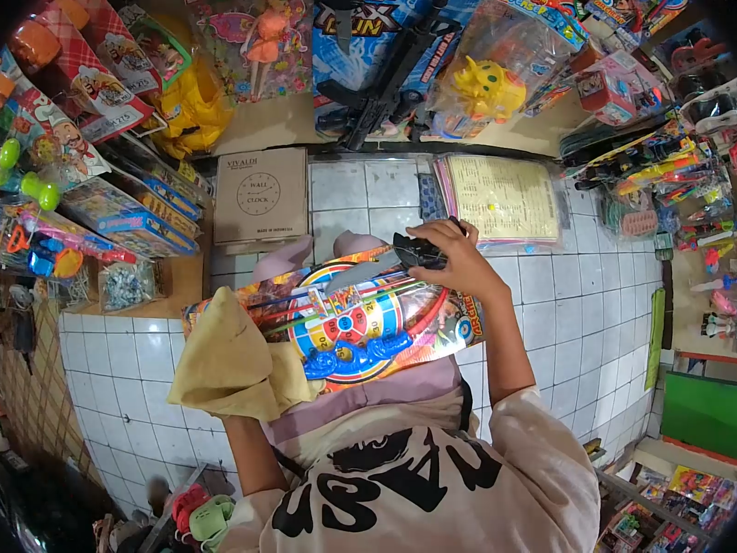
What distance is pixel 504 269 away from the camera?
3.342 feet

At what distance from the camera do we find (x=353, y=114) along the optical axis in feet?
1.900

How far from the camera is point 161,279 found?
71.4cm

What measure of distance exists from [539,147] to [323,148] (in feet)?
2.758

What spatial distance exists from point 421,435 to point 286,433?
21.7 centimetres

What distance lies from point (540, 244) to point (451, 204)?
434 mm

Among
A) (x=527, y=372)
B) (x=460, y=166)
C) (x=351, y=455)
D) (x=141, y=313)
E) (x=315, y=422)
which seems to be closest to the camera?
(x=351, y=455)

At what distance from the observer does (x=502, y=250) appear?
1.013m

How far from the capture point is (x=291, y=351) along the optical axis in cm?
35.9

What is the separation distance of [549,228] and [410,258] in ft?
3.109

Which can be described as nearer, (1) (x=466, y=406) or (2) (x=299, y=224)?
(1) (x=466, y=406)

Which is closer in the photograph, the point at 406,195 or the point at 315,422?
the point at 315,422

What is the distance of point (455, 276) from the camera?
0.351 m

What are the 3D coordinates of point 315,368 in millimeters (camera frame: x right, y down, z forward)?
(-72, 126, 369)

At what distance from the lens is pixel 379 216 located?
0.992m

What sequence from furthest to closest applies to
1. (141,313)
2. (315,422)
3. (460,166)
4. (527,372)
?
1. (460,166)
2. (141,313)
3. (315,422)
4. (527,372)

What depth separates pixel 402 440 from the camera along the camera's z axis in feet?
0.933

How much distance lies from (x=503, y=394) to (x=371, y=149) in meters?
0.923

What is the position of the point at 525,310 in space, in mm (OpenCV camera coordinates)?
(645, 136, 1029)

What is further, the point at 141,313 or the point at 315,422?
the point at 141,313

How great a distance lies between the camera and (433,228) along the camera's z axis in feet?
1.229

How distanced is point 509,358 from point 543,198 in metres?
0.967

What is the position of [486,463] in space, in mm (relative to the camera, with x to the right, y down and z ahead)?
(118, 183, 217)
